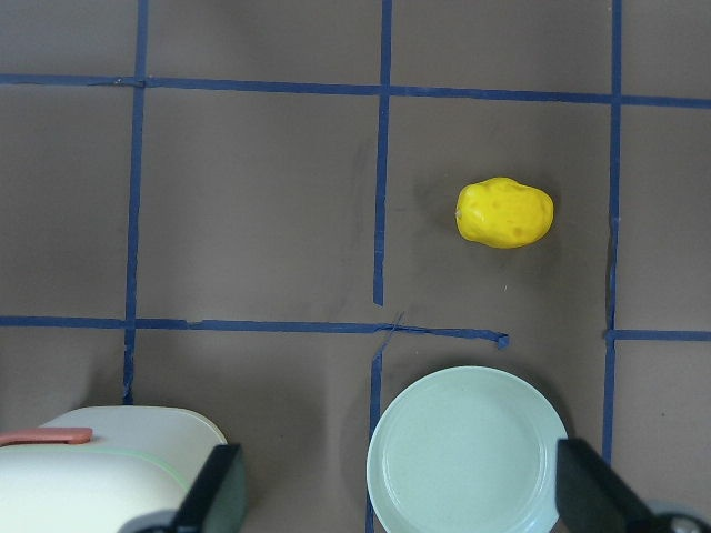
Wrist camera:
Length of the straight line joining the spot at (694, 64) and the spot at (151, 358)? Use cm. Just the number.
=> 62.1
does the camera sit more than 100 centimetres from the spot at (360, 355)
Reply YES or NO.
=> NO
What's the depth to the spot at (269, 91)? Use cm. Just the number.
=> 51.0
Estimate the distance between the camera and the spot at (629, 238). Use cm. Just the number.
=> 52.1
I need the actual distance from the spot at (629, 238) to the spot at (269, 91), not the on-screen one. Use cm. Just the number.
=> 38.9
Depth to the spot at (316, 92), please. Use cm. Just the number.
=> 51.1
